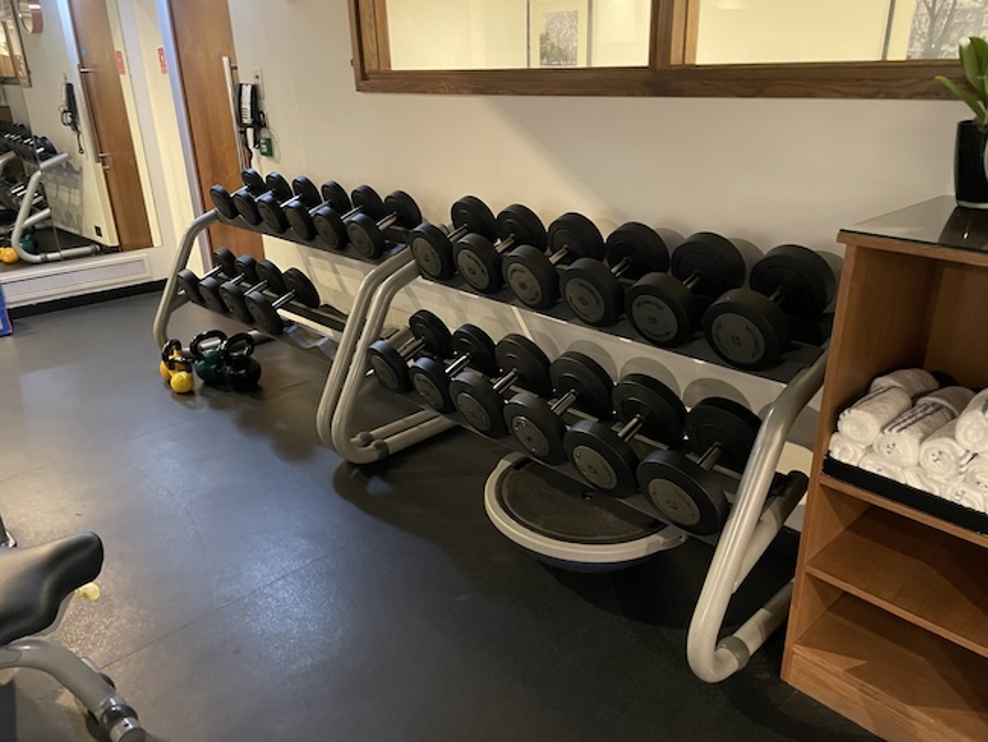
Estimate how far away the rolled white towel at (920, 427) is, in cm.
129.2
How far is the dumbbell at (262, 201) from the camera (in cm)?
301.0
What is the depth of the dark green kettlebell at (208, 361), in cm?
318.4
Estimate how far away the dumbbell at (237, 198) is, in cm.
311.7
